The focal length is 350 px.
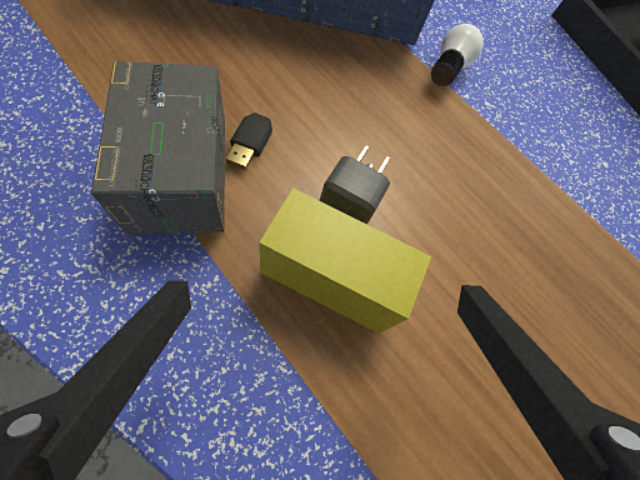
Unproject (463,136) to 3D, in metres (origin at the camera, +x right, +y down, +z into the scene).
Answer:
(0.096, -0.069, 0.237)

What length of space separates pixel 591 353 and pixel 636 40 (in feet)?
0.955

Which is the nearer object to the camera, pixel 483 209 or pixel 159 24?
pixel 483 209

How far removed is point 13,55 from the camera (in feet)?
0.696

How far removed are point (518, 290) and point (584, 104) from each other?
0.572 feet

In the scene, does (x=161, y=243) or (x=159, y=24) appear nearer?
(x=161, y=243)

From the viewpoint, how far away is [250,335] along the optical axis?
17.0cm

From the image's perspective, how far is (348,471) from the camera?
154mm

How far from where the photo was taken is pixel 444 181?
22.0 cm

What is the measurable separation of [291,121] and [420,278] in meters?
0.130

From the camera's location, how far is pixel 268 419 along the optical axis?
157 mm

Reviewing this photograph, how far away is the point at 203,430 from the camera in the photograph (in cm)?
15.2

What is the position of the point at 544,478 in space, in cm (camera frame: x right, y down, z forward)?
(10.3, 10.9, 16.3)

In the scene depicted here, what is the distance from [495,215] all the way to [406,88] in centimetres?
10.7

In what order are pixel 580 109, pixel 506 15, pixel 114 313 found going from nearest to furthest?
pixel 114 313
pixel 580 109
pixel 506 15

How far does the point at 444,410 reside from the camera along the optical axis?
0.551 ft

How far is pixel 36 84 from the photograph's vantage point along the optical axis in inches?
8.14
